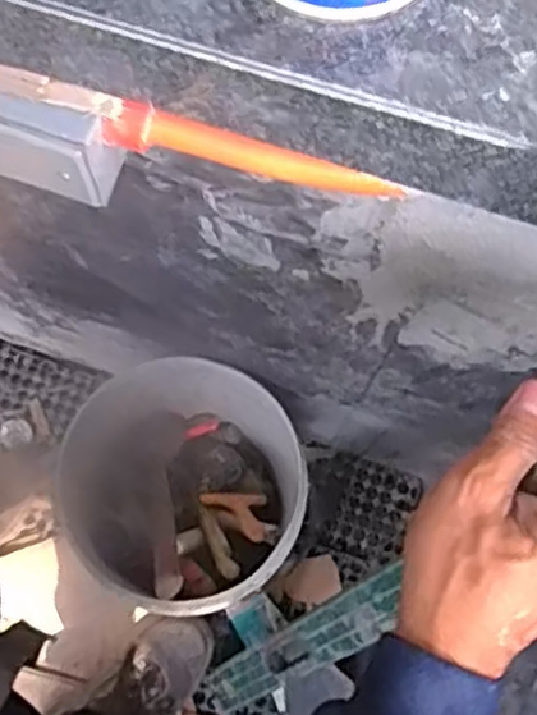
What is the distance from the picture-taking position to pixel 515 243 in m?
0.47

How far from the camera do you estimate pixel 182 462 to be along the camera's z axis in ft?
4.04

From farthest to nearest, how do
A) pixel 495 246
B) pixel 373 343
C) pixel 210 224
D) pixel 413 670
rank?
pixel 373 343 → pixel 210 224 → pixel 495 246 → pixel 413 670

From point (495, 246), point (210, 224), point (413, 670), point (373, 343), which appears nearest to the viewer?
point (413, 670)

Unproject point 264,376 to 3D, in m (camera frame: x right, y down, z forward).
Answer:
(-0.006, 0.021, 1.044)

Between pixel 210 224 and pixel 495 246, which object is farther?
pixel 210 224

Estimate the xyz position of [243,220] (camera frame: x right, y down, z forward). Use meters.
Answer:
(-0.018, -0.098, 0.576)

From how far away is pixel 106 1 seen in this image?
0.35 meters

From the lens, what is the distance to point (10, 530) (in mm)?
1305

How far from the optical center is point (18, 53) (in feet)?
1.32

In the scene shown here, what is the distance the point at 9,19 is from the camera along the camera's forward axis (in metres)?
0.37

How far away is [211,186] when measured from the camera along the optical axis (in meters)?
0.54

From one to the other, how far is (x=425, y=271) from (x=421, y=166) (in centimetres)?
17.9

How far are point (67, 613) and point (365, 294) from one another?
2.818 ft

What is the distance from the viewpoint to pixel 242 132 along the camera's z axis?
411 mm

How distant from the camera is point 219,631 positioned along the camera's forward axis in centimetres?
129.1

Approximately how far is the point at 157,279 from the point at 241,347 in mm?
181

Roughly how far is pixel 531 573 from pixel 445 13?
0.24 meters

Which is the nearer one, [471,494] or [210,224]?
[471,494]

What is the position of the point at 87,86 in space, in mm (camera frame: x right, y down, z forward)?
(-94, -141, 411)

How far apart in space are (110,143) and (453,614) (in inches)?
11.31

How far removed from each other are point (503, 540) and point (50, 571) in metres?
1.07
